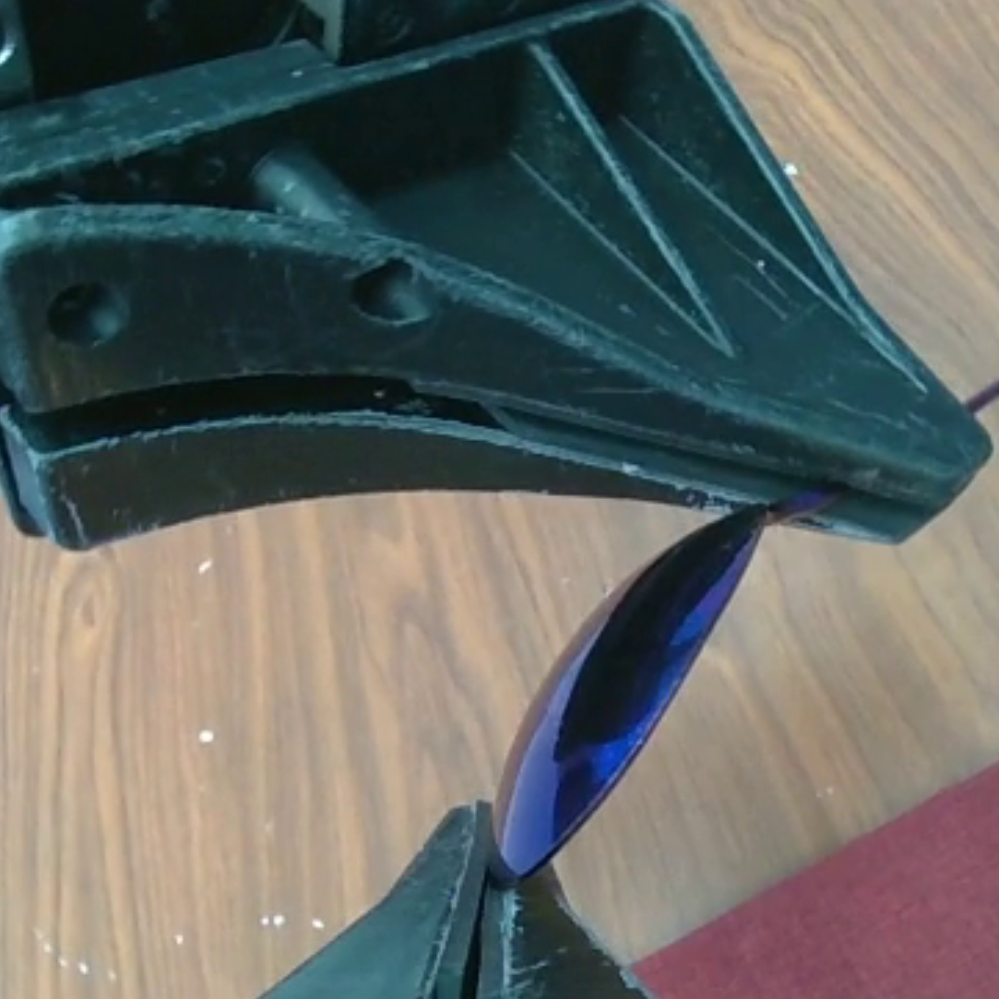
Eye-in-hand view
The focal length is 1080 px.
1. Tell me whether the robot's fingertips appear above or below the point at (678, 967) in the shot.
above
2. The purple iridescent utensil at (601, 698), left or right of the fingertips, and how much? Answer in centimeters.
1.3 centimeters to the right
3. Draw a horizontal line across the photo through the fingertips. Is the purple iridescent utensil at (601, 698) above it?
yes
